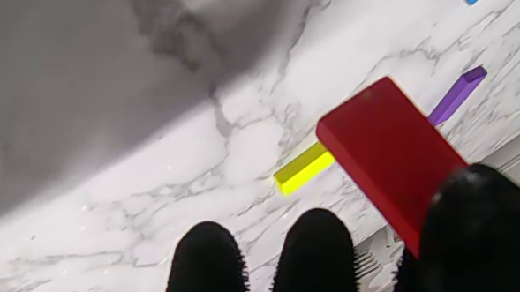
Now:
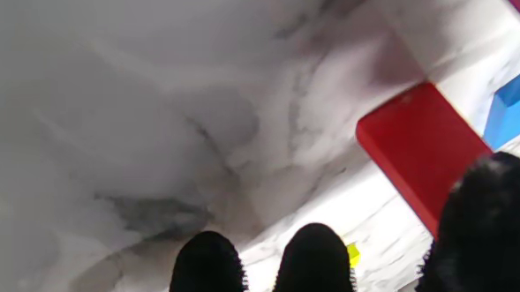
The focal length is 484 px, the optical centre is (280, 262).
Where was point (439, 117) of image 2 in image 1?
moved
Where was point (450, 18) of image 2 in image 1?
out of view
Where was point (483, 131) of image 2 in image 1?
out of view
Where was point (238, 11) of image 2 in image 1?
out of view
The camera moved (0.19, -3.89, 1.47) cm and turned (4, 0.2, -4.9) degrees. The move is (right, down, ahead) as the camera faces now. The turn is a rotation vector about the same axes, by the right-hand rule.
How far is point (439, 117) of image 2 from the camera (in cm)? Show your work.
Match in image 1: it moved, so can't triangulate
Depth ≈ 10.8 cm
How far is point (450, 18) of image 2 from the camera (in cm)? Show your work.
Match in image 1: out of view, so can't triangulate
Depth ≈ 9.0 cm
